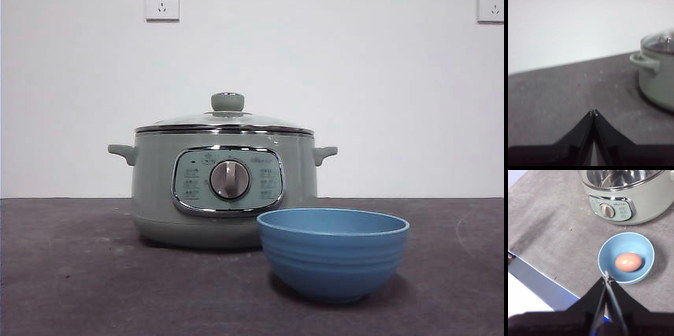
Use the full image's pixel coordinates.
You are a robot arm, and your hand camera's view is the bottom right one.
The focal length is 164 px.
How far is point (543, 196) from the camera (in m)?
0.655
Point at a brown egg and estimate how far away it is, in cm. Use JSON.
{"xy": [628, 262], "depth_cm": 34.8}
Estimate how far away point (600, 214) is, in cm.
41.2
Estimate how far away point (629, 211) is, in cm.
36.9
